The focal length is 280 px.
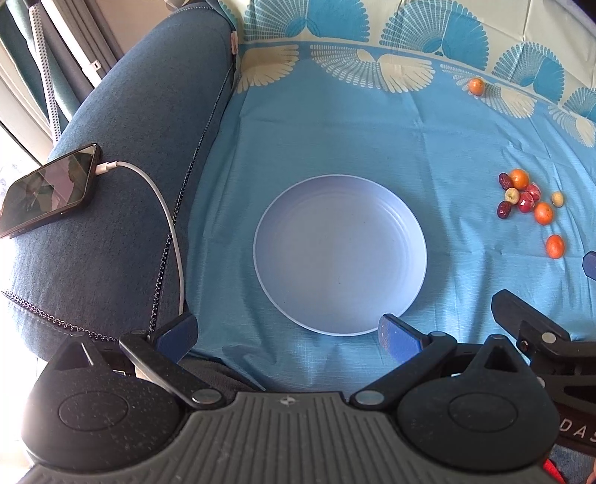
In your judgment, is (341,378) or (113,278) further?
(341,378)

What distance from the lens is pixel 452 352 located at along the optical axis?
0.269 ft

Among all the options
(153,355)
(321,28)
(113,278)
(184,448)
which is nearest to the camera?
(184,448)

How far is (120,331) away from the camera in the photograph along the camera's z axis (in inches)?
8.24

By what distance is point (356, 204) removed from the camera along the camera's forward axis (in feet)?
1.136

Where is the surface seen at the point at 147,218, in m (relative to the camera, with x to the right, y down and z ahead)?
(-0.158, -0.026, 0.262)

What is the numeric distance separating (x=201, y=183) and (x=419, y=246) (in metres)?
0.307

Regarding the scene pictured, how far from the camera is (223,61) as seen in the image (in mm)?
433

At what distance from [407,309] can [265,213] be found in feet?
0.661

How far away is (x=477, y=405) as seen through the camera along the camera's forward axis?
4.8cm

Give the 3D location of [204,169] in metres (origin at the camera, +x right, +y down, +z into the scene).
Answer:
(-0.141, -0.111, 0.395)

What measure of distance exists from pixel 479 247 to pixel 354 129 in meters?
0.261

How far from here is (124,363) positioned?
0.079 m

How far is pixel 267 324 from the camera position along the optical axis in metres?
0.293

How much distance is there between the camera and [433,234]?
1.095 ft

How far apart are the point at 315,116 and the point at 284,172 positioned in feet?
0.441

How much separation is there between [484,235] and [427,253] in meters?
0.099

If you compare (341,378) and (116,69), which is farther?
(116,69)

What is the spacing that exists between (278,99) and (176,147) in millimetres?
227

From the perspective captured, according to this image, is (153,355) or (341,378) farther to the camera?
(341,378)

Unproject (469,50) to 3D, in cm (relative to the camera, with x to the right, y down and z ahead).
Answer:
(40.2, -44.8, 43.5)

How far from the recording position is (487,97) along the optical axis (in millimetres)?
449

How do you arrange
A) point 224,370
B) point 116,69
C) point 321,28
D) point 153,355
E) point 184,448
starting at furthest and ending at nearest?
point 321,28, point 116,69, point 224,370, point 153,355, point 184,448
